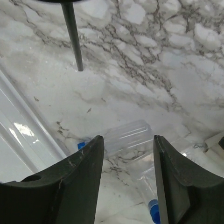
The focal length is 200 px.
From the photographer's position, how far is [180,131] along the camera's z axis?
24.3cm

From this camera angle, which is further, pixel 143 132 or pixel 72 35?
pixel 143 132

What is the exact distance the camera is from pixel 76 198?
77 mm

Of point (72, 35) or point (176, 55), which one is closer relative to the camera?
point (72, 35)

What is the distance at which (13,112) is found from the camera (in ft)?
0.698

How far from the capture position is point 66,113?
229mm

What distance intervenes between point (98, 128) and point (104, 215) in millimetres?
111

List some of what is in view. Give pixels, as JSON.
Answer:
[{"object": "clear tube", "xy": [126, 135]}]

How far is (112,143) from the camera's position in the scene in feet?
0.782

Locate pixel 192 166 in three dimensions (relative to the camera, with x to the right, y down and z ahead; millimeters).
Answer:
(35, 24, 84)

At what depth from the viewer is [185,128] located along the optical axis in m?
0.243

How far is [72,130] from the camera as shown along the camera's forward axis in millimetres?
233

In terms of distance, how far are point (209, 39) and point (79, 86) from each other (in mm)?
162

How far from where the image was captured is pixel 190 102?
239 millimetres

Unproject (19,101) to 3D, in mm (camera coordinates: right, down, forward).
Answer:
(-91, -10, 214)

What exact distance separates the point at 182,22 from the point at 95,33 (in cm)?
10.0

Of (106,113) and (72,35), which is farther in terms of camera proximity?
(106,113)

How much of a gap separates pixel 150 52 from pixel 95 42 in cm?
6.2
